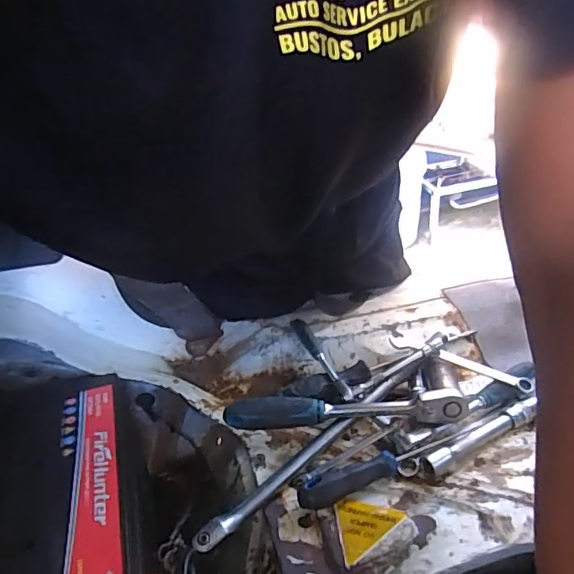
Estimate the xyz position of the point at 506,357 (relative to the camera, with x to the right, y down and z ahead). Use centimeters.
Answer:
(26.6, 8.6, 60.9)

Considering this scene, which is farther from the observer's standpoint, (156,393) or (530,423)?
(156,393)

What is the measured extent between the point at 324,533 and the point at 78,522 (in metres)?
0.206

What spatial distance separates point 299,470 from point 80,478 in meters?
0.200

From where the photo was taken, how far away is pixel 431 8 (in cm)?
23.0

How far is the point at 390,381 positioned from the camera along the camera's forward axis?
21.80 inches

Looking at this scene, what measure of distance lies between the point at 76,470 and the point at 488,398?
1.362 ft

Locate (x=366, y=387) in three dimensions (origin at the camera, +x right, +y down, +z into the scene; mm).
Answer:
(86, 110, 544)

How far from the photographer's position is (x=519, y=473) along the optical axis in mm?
466

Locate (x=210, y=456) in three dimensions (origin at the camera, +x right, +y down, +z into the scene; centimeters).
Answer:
(-9.1, 20.4, 59.8)

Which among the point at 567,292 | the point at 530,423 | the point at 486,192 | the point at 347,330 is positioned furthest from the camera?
the point at 486,192

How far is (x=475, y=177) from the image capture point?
2.300 metres

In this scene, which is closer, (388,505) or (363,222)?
(388,505)

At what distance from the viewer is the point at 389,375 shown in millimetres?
559

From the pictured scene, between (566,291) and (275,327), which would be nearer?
(566,291)

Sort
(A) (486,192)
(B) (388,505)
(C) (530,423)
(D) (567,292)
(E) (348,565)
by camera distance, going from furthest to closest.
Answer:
(A) (486,192) → (C) (530,423) → (B) (388,505) → (E) (348,565) → (D) (567,292)

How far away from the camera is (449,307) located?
65.6cm

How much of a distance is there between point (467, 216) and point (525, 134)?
2.463 m

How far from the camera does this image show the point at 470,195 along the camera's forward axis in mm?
2356

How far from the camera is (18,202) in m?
0.247

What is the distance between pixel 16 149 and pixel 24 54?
0.041 metres

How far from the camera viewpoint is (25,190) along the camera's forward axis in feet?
0.809
